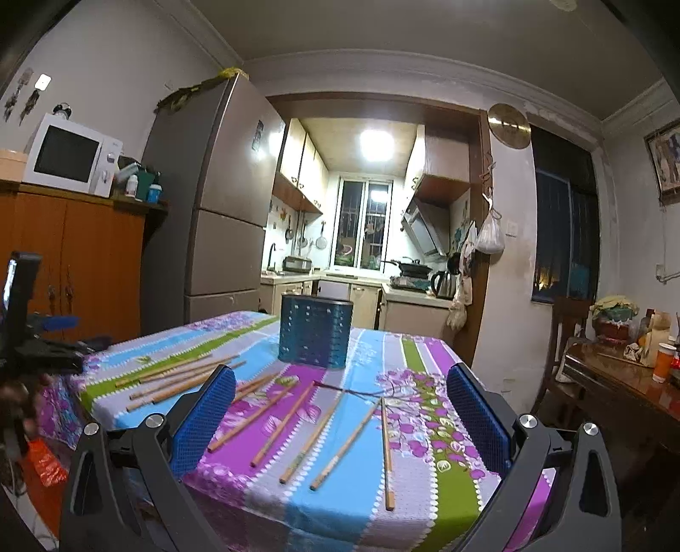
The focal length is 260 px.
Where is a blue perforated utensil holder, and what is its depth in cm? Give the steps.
Location: (315, 330)
Endpoints: (280, 327), (349, 335)
Size in pixels = √((349 − 280)² + (335 − 327)²) = 69 px
Actual size ≈ 14.3 cm
Depth = focal length × actual size / size in pixels = 260 × 14.3 / 69 = 53.9 cm
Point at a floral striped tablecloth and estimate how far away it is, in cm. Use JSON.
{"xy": [425, 480], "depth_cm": 20.9}
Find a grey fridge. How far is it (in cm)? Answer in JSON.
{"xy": [221, 212], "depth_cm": 102.1}
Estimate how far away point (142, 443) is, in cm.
5.2
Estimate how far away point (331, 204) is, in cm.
366.1
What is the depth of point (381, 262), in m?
3.736
